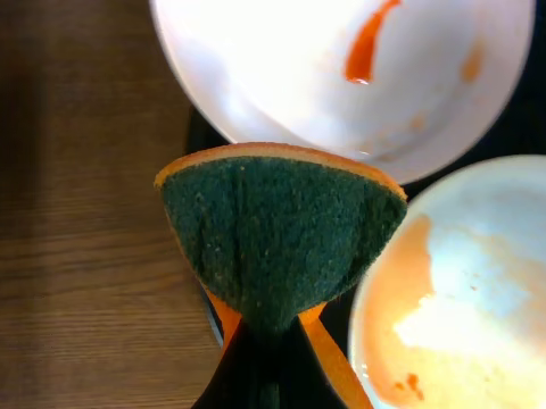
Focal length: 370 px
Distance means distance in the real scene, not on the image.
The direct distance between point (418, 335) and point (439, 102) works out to 4.9in.
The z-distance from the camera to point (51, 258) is 7.7in.
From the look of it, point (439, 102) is 7.8in from the camera.
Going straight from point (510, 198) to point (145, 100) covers 8.0in.
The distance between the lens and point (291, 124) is 7.4in.
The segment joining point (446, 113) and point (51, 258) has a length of 8.8in.
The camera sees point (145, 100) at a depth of 8.0in.
